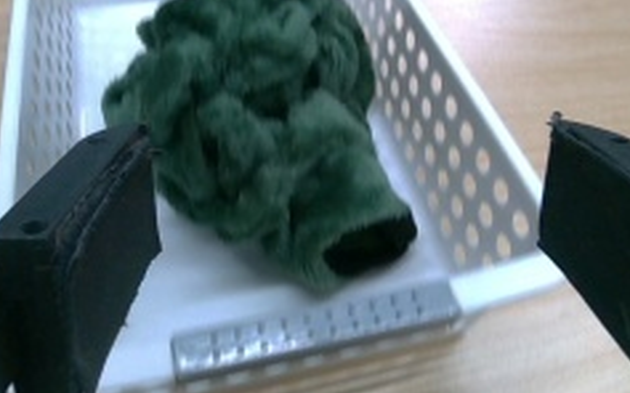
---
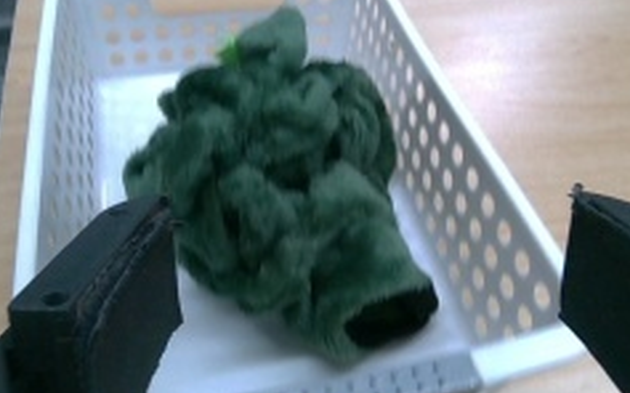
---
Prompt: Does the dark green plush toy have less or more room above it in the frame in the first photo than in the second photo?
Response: less

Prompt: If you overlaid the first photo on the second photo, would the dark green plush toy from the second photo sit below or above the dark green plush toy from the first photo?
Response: below

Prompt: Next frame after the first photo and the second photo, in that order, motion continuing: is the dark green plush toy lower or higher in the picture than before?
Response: lower

